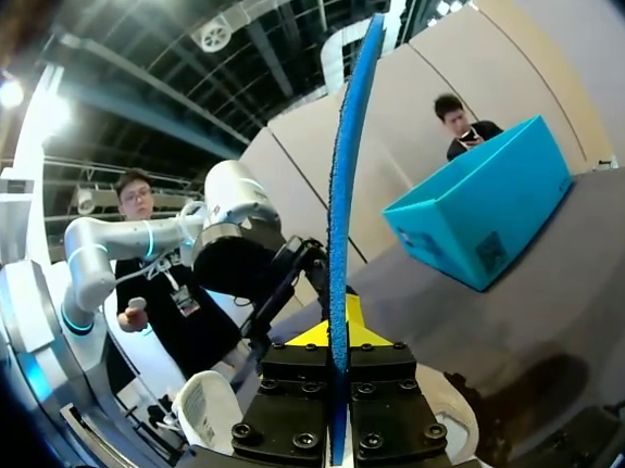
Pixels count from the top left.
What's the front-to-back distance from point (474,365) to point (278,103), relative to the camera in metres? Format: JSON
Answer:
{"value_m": 5.27}
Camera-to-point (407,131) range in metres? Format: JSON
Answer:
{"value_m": 1.54}
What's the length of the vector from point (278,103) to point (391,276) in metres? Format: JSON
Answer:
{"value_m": 6.18}
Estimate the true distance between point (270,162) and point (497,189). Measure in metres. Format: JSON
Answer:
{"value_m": 1.66}
